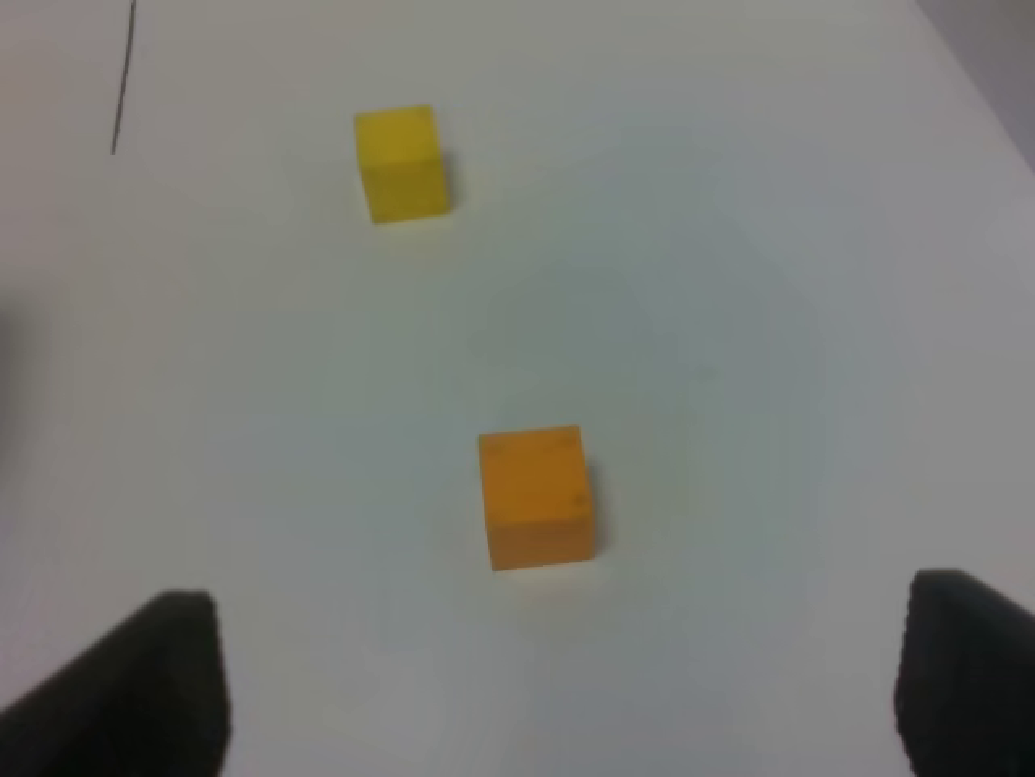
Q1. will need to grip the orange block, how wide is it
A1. about 4.0cm

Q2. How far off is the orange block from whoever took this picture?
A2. about 35.8cm

